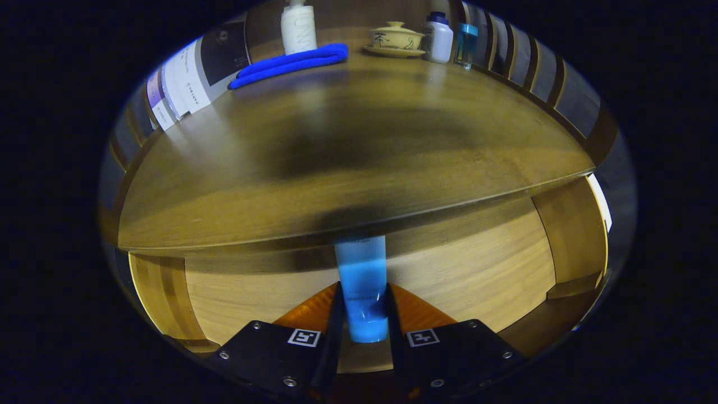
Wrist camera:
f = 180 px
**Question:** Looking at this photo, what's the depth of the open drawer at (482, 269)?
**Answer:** 6 inches.

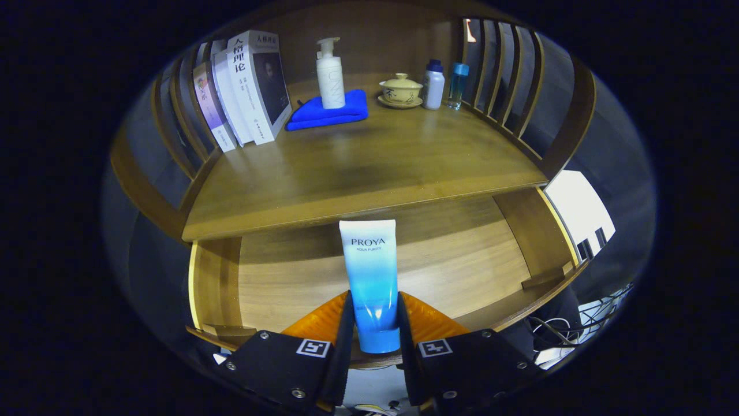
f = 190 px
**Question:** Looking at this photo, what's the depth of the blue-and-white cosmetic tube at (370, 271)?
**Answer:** 5 inches.

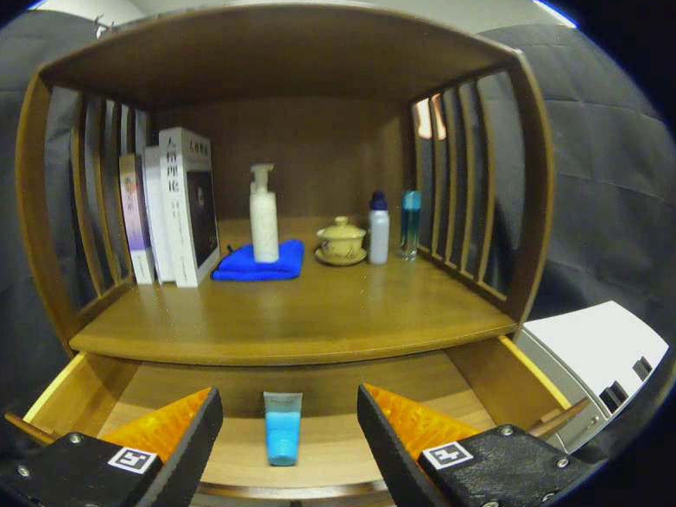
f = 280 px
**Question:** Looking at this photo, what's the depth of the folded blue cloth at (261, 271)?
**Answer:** 16 inches.

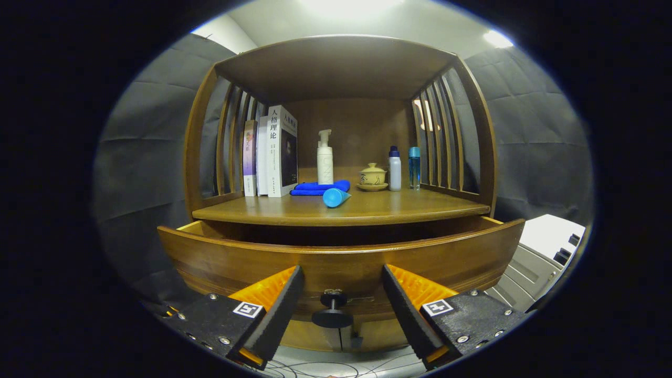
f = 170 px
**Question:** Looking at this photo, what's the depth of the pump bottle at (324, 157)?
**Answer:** 18 inches.

